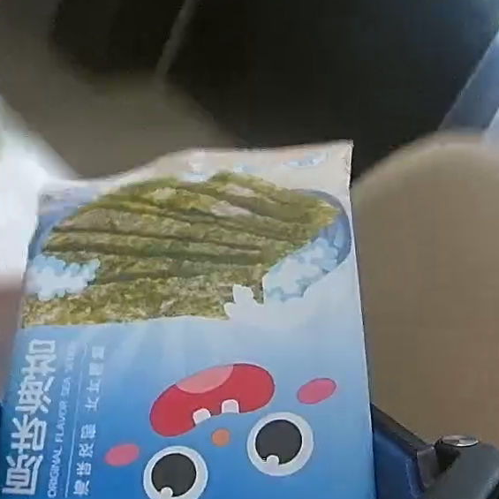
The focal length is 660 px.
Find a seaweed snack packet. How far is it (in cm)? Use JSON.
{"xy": [185, 423], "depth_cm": 11.0}
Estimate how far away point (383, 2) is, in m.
1.759
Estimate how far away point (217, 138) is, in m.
2.310
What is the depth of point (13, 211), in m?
0.411
